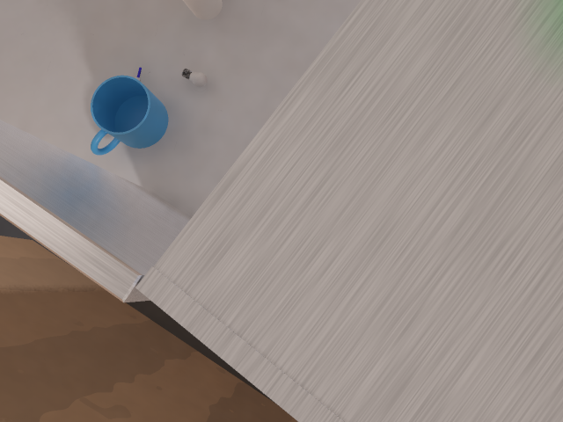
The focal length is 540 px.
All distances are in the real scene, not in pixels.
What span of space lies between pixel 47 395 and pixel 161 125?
45.5 centimetres

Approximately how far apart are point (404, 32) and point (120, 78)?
628 millimetres

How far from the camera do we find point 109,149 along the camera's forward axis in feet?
2.69

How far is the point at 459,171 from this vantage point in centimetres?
22.0

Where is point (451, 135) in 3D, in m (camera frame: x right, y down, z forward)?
(0.072, -0.032, 0.223)

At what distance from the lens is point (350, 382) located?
0.703ft

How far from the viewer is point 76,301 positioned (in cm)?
136.5

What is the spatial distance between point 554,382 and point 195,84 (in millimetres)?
717

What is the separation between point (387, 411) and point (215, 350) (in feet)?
0.24

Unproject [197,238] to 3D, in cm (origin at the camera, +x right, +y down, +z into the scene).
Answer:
(-3.6, 1.2, 23.0)

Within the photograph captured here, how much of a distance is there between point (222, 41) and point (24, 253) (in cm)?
95.9

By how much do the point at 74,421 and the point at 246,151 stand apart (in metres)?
0.74

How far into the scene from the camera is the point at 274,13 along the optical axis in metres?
0.85

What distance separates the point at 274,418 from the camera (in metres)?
1.39

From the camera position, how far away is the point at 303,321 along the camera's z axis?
220 mm

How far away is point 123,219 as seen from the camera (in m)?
0.36

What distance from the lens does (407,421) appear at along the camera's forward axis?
0.21 meters

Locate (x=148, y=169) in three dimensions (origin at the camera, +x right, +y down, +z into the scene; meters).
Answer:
(-0.205, -0.064, 0.836)
